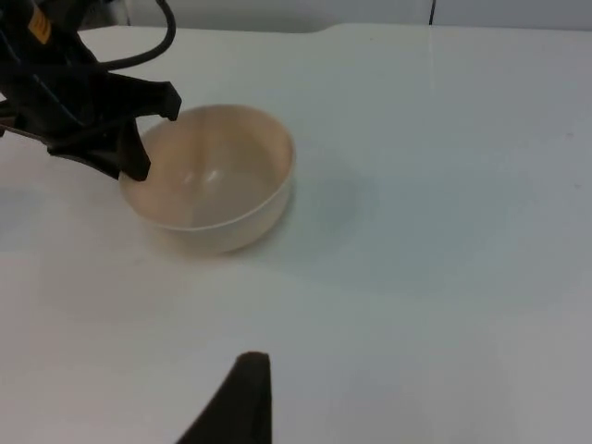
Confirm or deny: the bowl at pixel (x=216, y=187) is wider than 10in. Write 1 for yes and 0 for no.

0

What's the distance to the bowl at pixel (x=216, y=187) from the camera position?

Estimated at 21.2in.

